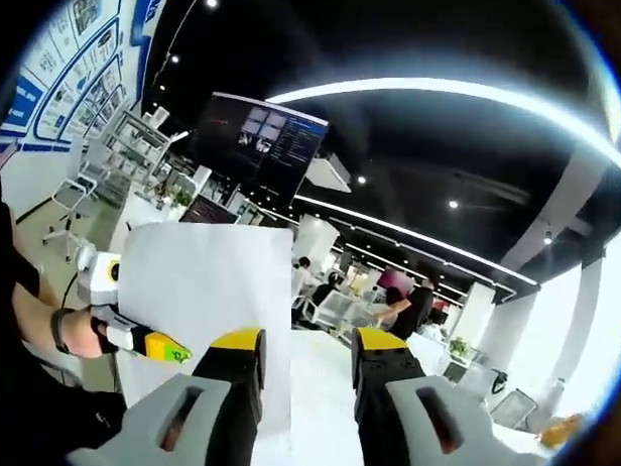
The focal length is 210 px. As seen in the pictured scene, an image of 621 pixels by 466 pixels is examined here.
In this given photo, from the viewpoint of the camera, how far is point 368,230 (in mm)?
5307

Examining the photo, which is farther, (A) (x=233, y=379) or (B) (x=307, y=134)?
(B) (x=307, y=134)

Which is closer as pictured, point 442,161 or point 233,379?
point 233,379

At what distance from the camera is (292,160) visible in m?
0.733

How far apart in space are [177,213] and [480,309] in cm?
667.9

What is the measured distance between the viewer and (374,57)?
1.414 m

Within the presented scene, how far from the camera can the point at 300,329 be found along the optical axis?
3.022 m

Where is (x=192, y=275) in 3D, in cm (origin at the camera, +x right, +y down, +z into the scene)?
(-11.5, 4.2, 18.1)

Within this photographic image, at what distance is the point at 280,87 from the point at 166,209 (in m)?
2.144

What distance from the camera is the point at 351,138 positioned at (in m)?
2.789

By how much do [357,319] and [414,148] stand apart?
7.763 feet

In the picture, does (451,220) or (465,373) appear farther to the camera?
(451,220)

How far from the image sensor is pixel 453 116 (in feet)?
5.064

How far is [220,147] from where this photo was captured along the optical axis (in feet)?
2.534

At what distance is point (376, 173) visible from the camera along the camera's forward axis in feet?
10.791

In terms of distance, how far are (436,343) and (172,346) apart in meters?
1.190

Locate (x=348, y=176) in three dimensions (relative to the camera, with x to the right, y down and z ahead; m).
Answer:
(0.661, -0.995, 3.580)

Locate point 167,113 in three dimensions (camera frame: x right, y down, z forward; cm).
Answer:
(-291.1, -245.9, 310.3)

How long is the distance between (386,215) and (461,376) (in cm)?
348.0

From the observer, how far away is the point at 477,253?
3355mm

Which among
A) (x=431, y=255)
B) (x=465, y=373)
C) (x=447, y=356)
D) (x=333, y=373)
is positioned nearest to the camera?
(x=333, y=373)

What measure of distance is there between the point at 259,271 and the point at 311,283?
3.376 meters

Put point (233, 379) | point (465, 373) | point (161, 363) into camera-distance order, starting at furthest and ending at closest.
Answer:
point (465, 373), point (161, 363), point (233, 379)
